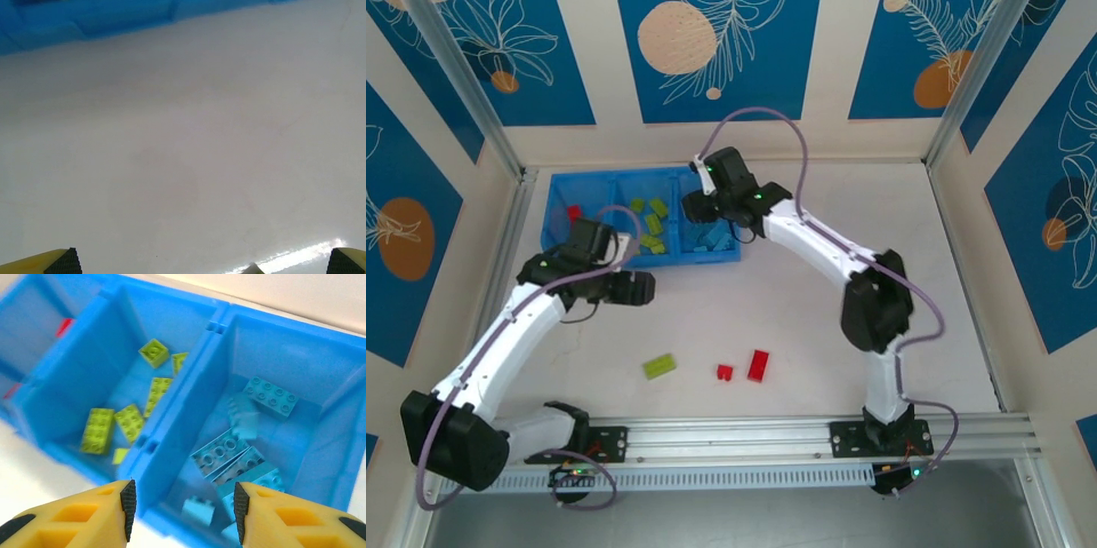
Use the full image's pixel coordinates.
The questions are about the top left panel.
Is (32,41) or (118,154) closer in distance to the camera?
(32,41)

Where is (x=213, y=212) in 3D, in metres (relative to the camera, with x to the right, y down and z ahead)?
(0.026, 0.065, 0.253)

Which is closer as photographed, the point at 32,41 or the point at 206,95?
the point at 32,41

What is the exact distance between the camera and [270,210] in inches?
10.18

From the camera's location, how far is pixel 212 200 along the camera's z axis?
0.831ft

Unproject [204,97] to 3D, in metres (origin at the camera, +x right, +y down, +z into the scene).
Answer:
(0.019, -0.034, 0.259)

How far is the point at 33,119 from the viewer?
24.2cm

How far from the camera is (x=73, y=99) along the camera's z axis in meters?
0.25

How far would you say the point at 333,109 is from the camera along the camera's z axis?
272 millimetres

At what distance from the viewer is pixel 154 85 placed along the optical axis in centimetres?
25.5

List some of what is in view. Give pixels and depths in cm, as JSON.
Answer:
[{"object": "desk", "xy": [182, 160], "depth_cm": 25.3}]

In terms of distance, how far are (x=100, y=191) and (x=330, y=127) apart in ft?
0.70

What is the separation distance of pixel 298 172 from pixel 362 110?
3.47 inches

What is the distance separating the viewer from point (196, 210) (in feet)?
0.82

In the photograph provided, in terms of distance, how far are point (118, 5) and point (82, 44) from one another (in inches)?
2.54

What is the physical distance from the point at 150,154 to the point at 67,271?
0.545 ft

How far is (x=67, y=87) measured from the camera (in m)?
0.25

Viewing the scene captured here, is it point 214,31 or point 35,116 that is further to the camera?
point 214,31
